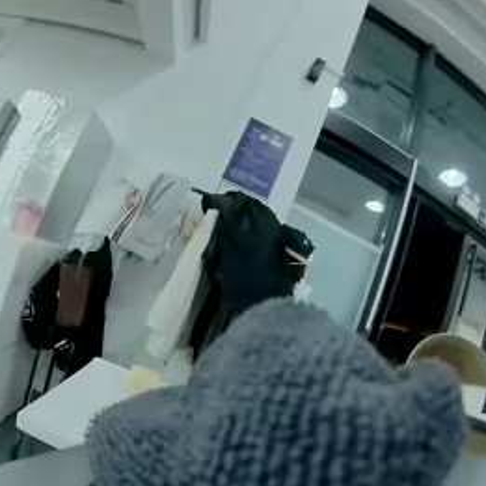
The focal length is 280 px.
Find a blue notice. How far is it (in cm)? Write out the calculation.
Location: (257, 155)
Edge pixels: (234, 149), (279, 172)
Apparent size = √((279 - 234)² + (172 - 149)²) = 51 px
True size ≈ 29.4 cm
Distance = focal length · true size / apparent size = 280 · 29.4 / 51 = 161.4 cm
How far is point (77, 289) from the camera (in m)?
1.111
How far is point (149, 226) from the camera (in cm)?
117.3
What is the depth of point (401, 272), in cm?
200.9
